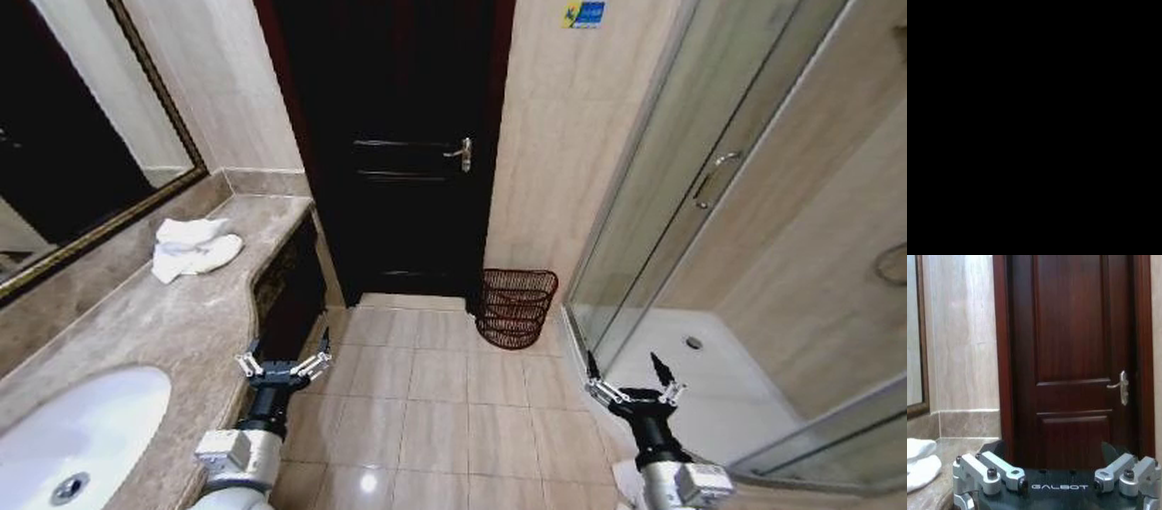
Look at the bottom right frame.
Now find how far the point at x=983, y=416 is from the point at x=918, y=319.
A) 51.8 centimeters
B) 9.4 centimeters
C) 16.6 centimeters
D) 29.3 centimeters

A

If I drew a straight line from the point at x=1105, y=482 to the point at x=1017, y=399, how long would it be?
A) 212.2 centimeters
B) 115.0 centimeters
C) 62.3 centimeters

B

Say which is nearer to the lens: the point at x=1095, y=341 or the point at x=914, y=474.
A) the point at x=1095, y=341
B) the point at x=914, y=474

B

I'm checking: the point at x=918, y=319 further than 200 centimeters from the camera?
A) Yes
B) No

B

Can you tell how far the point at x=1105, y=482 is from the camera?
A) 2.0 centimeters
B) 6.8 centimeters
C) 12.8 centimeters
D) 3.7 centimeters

C

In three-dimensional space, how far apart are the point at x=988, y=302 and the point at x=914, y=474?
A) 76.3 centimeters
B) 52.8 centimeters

A

